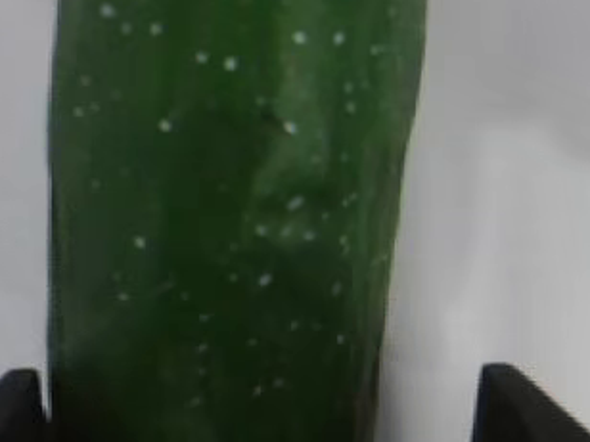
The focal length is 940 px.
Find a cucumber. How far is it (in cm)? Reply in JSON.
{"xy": [232, 251], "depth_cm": 10.1}
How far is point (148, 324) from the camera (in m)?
0.105
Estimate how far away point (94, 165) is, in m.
0.105
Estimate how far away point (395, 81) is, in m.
0.106
